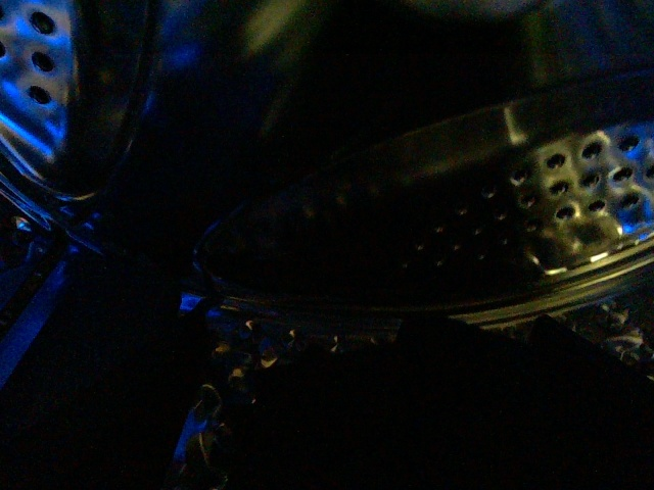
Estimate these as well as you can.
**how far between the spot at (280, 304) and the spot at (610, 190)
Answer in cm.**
21.7 centimetres.

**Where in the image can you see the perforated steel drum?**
(594, 174)

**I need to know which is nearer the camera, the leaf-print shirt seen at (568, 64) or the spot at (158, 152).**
Not in the image.

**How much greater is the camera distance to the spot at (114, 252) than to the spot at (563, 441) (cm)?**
15.2 centimetres.

